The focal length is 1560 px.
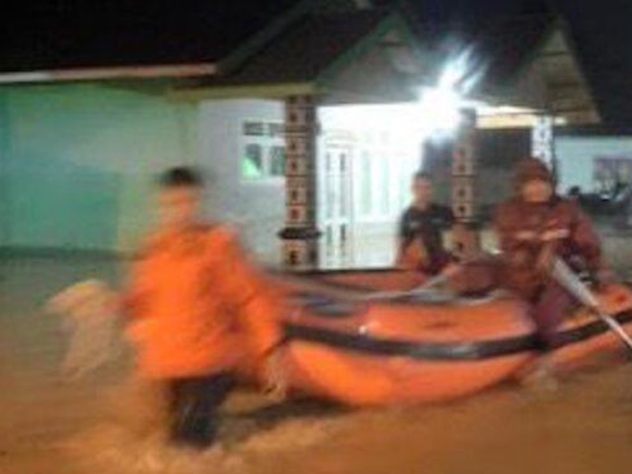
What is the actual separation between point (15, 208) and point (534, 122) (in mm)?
11710

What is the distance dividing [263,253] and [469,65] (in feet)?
18.9

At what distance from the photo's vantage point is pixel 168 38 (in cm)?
2415

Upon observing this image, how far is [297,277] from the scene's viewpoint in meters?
11.2

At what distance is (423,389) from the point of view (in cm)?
1029

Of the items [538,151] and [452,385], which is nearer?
[452,385]

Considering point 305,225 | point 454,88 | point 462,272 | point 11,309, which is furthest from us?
point 454,88

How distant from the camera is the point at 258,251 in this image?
25721 mm

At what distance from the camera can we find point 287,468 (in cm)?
859

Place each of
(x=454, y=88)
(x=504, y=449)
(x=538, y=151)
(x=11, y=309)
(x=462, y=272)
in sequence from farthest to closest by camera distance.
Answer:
(x=538, y=151), (x=454, y=88), (x=11, y=309), (x=462, y=272), (x=504, y=449)

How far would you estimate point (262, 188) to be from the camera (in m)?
26.1

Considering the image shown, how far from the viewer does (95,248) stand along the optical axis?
25.6 metres

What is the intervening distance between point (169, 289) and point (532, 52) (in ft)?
77.1

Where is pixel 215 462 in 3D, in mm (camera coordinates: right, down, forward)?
(-546, 1221, 8526)

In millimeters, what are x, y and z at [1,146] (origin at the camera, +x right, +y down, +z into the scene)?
(-5282, -1534, 26717)

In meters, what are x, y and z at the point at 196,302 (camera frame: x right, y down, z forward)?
(-0.62, 0.34, 8.17)

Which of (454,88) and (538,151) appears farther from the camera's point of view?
(538,151)

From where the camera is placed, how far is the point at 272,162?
26450 mm

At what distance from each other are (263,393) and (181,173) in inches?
110

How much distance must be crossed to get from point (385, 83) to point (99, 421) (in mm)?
16217

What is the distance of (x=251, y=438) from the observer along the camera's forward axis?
30.6 feet

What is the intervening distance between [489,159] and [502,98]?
47.4 ft
